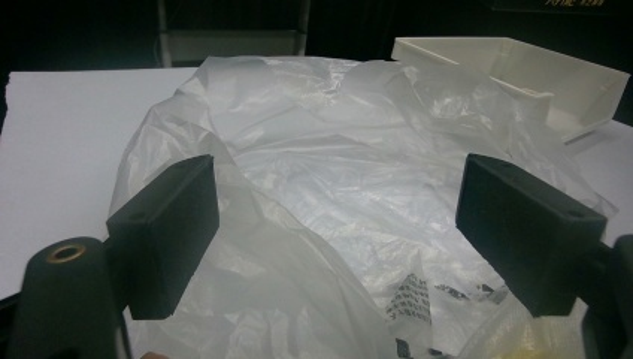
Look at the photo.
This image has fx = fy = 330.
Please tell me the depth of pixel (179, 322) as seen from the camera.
125 millimeters.
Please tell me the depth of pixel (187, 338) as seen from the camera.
123 millimeters.
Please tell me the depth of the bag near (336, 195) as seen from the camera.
267 millimeters.
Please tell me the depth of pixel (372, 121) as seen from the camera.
316 millimeters.
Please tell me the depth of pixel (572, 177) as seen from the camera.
253 millimeters.
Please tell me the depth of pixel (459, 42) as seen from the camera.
499 millimeters.
